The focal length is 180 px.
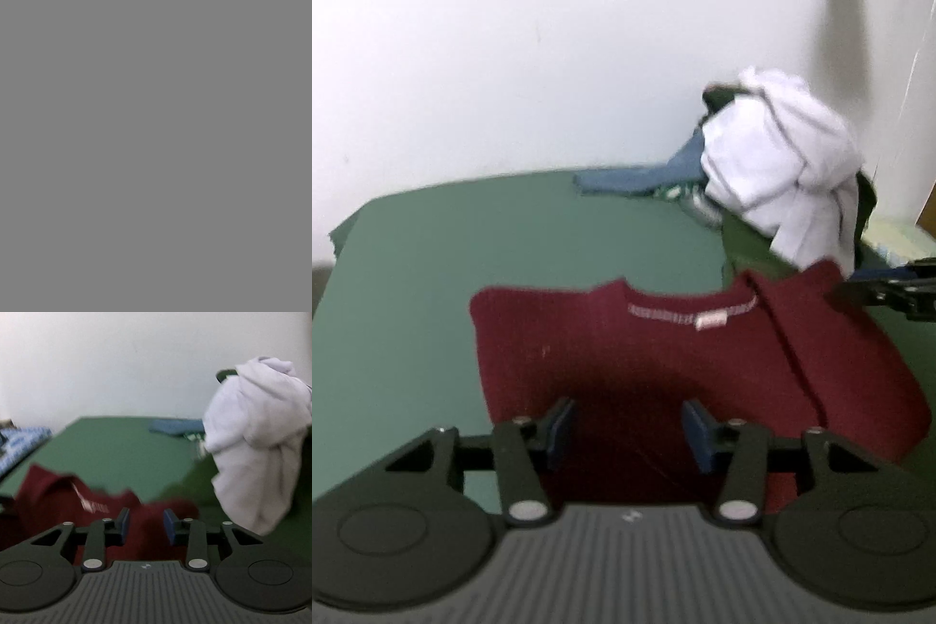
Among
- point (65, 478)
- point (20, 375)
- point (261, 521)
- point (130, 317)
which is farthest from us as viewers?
point (20, 375)

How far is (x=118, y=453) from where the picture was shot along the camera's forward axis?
42.0 centimetres

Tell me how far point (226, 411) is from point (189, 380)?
0.742 ft

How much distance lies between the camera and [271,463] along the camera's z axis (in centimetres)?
23.0

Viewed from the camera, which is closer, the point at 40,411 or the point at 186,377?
the point at 186,377

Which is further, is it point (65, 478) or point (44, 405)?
point (44, 405)

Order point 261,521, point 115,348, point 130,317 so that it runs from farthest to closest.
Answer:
point 115,348
point 130,317
point 261,521

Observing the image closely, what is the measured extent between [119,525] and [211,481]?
9.27 inches

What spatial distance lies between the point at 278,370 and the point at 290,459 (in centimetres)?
22.7

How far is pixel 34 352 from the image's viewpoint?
50.7 cm

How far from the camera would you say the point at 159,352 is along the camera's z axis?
1.428ft

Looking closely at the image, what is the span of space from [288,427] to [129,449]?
1.137 ft

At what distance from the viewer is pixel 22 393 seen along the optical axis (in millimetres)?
664

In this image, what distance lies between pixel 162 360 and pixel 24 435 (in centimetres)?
66.6

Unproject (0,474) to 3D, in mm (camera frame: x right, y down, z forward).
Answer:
(-538, 24, 445)

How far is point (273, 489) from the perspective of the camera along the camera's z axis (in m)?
0.231

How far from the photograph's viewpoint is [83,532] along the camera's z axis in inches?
3.18

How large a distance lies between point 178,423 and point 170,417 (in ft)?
0.347

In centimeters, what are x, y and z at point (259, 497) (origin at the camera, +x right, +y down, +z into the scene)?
(15.2, 4.3, 22.8)

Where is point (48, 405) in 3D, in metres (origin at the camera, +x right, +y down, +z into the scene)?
(-0.484, -0.285, 0.671)

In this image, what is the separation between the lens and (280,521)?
227mm

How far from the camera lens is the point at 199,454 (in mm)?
374
